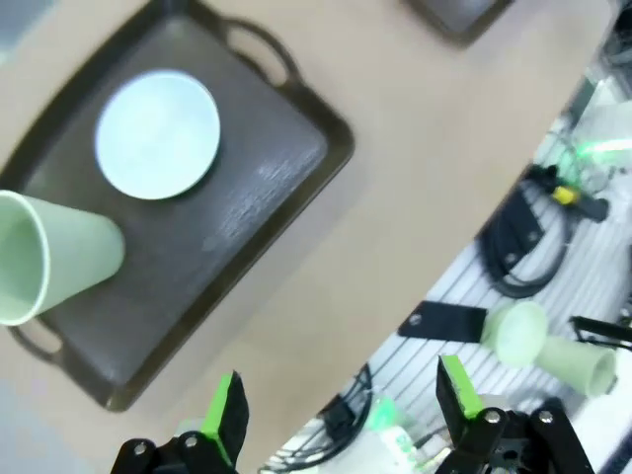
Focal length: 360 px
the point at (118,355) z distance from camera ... 329mm
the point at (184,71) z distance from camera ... 327mm
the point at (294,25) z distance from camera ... 341mm
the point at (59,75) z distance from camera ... 306mm
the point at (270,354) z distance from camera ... 357mm
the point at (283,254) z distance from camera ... 355mm
